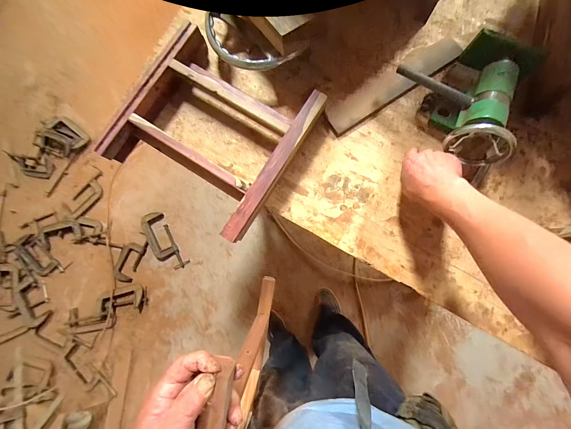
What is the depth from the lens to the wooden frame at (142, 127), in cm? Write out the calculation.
Opposite edges: (322, 92), (224, 238)
Real size parallel to the image plane ≈ 35.4 cm
Apparent size = √((322 - 224)² + (238 - 92)²) = 176 px
Focal length ≈ 260 px
Depth = focal length × real size / apparent size = 260 × 35.4 / 176 = 52.3 cm
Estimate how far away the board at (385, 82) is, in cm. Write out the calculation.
Opposite edges: (330, 124), (456, 41)
Real size parallel to the image plane ≈ 31.6 cm
Apparent size = √((456 - 330)² + (124 - 41)²) = 151 px
Depth = focal length × real size / apparent size = 260 × 31.6 / 151 = 54.4 cm
